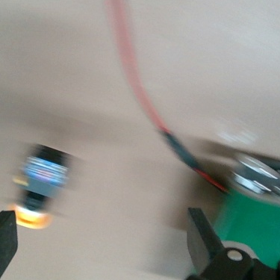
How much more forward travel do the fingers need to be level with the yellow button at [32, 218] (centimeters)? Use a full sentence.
The axial distance from the jaws to the yellow button at [32, 218] is 12.7 cm.
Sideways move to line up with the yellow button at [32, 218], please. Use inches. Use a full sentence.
The sideways correction needed to align the end effector with the yellow button at [32, 218] is 3.2 in to the left.
